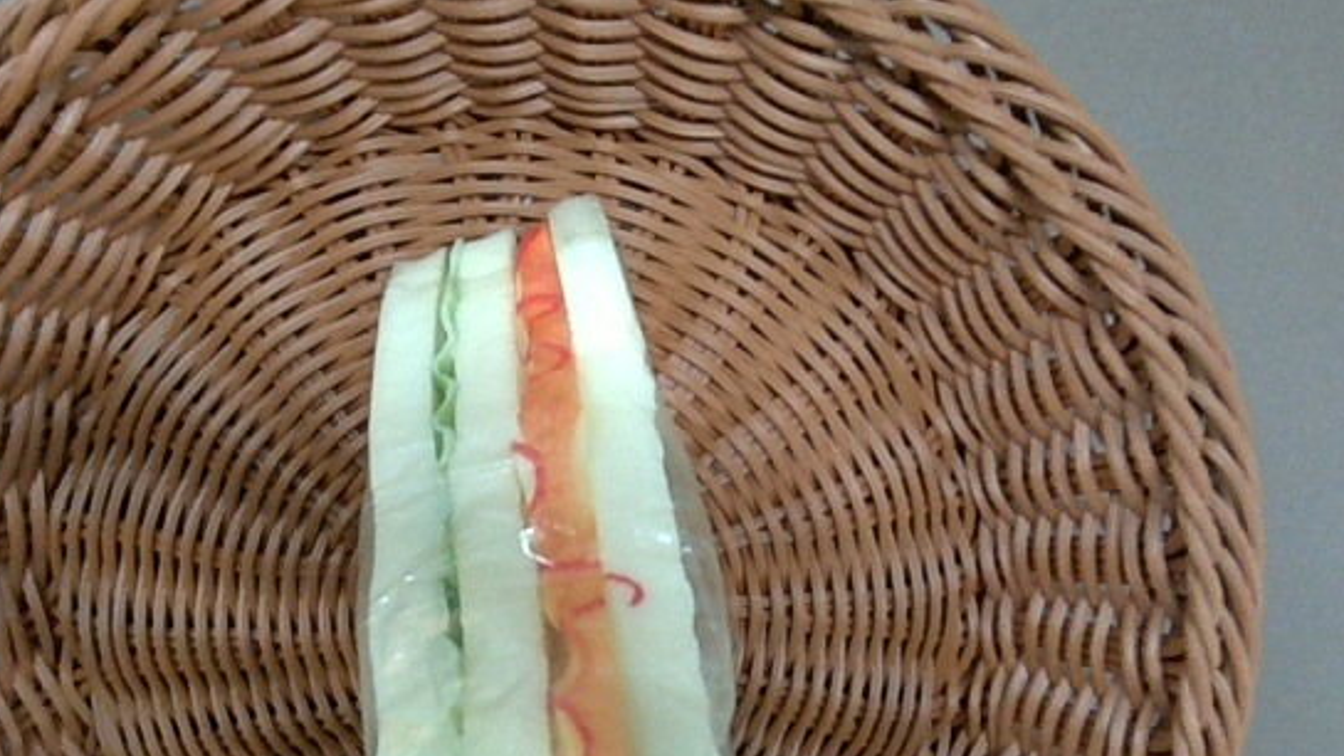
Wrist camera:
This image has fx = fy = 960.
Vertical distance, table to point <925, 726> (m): 0.017
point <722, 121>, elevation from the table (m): 0.025
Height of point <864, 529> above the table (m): 0.017
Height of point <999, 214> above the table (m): 0.049
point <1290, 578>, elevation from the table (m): 0.000
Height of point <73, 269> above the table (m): 0.026
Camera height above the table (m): 0.232
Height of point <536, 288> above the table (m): 0.067
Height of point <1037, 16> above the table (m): 0.000
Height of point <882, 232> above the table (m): 0.024
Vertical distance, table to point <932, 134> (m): 0.049
